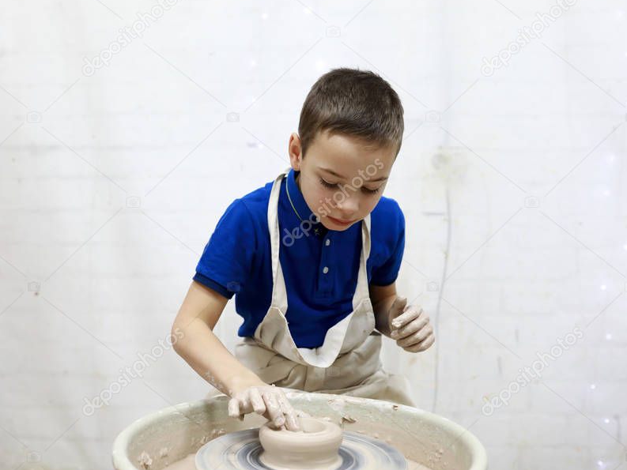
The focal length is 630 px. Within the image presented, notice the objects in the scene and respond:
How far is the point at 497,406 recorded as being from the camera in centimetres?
221

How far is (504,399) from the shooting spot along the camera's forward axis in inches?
86.9

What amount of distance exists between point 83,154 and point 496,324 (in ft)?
4.97

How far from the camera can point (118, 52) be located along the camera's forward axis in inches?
81.6

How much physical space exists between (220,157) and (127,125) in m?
0.33

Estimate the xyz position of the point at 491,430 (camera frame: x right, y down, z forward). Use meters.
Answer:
(0.62, 0.68, 2.23)

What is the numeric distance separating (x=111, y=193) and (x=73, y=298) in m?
0.38

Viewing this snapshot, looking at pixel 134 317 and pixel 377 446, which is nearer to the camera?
pixel 377 446

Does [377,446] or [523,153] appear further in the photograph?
[523,153]

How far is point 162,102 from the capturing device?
2.09m

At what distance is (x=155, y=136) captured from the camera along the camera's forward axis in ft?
6.87

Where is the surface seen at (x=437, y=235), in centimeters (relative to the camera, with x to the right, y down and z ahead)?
(42, 0, 215)

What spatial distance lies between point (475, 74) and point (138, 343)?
144 centimetres

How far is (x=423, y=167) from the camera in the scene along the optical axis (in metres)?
2.12

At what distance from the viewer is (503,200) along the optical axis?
2146 millimetres

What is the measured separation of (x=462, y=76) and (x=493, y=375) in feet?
3.34

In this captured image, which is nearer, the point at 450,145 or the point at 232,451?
the point at 232,451

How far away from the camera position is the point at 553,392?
2.21 metres

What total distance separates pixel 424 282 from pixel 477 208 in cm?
31

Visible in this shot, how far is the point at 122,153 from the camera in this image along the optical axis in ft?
6.88

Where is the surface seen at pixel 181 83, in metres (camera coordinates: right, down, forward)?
(-0.44, -0.50, 2.08)
